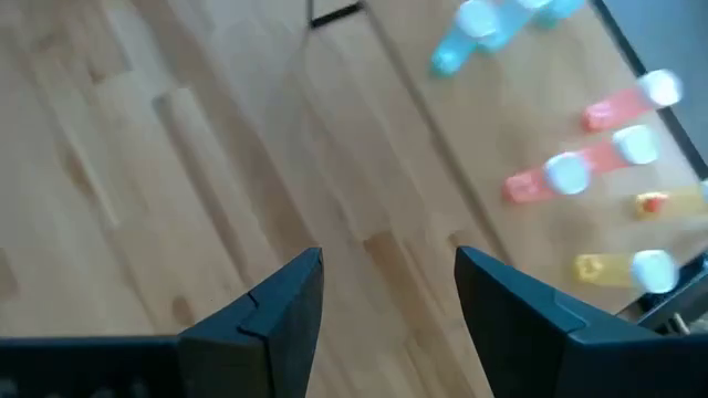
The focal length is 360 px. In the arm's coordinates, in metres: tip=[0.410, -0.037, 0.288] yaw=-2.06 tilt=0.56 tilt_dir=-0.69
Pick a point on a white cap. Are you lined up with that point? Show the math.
White cap: pixel (655, 270)
Spot straight below the gripper: (338, 266)
Offset right in the image ≈ 0.191 m
Offset up in the image ≈ -0.005 m
Image right, in the arm's axes = (cos(yaw), sin(yaw)) = (cos(-2.06), sin(-2.06)) = (-0.470, -0.883)
Image up, in the arm's axes = (-sin(yaw), cos(yaw)) = (0.883, -0.470)
Move = offset right · image right + offset up · image up = 0.191 · (-0.470, -0.883) + (-0.005) · (0.883, -0.470) = (-0.094, -0.166) m
Goal = tip + move = (0.410, -0.037) + (-0.094, -0.166) = (0.316, -0.203) m
Distance to move = √((-0.094)² + (-0.166)²) = 0.191 m
Lined up (within 0.02 m)? 0.191 ≥ 0.02, so no
